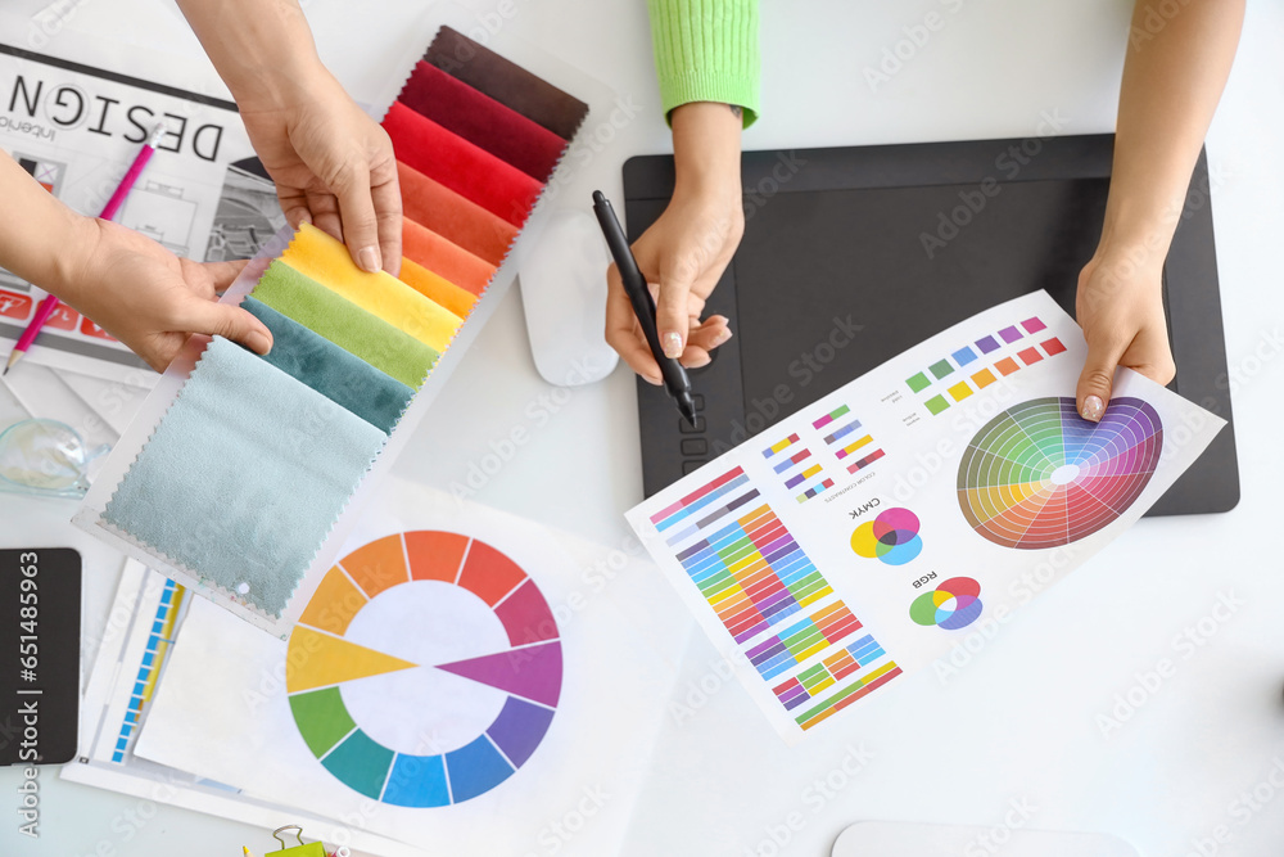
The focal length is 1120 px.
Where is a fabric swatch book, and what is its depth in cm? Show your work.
Location: (333, 351)
Opposite edges: (173, 577), (533, 73)
Size in pixels = √((533 - 173)² + (577 - 73)²) = 619 px
Physical size ≈ 34.2 cm
Depth = focal length × physical size / size in pixels = 1120 × 34.2 / 619 = 61.9 cm
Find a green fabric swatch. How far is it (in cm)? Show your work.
Location: (346, 324)
Opposite edges: (262, 278), (428, 371)
Size in pixels = √((428 - 262)² + (371 - 278)²) = 190 px
Physical size ≈ 10.6 cm
Depth = focal length × physical size / size in pixels = 1120 × 10.6 / 190 = 62.5 cm
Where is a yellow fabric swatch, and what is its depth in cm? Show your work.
Location: (370, 288)
Opposite edges: (290, 242), (452, 335)
Size in pixels = √((452 - 290)² + (335 - 242)²) = 187 px
Physical size ≈ 10.6 cm
Depth = focal length × physical size / size in pixels = 1120 × 10.6 / 187 = 63.5 cm
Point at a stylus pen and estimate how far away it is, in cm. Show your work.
Location: (642, 306)
Opposite edges: (596, 190), (694, 427)
Size in pixels = √((694 - 596)² + (427 - 190)²) = 256 px
Physical size ≈ 14.5 cm
Depth = focal length × physical size / size in pixels = 1120 × 14.5 / 256 = 63.4 cm
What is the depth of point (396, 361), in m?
0.626
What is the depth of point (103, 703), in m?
0.656
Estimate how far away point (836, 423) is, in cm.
66.0
